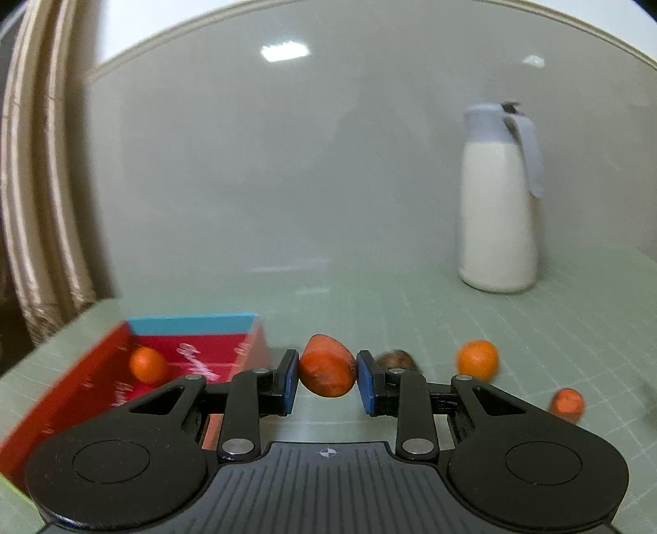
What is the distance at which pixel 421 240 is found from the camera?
49.7cm

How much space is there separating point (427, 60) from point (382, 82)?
3.63 inches

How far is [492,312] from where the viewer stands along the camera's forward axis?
0.34 metres

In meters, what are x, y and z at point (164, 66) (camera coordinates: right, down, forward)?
(-0.318, -0.424, 0.425)

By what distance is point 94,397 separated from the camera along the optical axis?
21.2cm

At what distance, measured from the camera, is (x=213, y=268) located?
0.55 m

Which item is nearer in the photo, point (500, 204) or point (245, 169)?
point (500, 204)

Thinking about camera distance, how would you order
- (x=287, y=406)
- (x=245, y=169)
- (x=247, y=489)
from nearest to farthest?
(x=247, y=489)
(x=287, y=406)
(x=245, y=169)

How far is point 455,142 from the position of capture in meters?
0.44

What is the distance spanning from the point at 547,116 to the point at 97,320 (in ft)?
2.93

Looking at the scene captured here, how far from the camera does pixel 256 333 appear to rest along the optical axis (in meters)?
0.26

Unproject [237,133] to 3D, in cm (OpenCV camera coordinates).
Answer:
(-15.4, -25.6, 46.6)

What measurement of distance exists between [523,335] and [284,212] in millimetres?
402

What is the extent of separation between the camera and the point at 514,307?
0.34 metres

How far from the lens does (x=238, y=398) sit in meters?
0.08

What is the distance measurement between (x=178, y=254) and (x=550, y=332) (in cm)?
61.6

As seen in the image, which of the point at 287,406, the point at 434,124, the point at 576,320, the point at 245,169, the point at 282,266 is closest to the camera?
the point at 287,406

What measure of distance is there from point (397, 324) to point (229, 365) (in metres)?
0.19

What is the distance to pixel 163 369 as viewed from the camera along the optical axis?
26.3cm

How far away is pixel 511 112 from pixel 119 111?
0.71 meters

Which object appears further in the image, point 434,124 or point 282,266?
point 282,266

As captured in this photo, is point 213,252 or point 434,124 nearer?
point 434,124

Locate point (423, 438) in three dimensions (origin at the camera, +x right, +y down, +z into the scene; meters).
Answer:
(0.022, 0.036, 0.063)
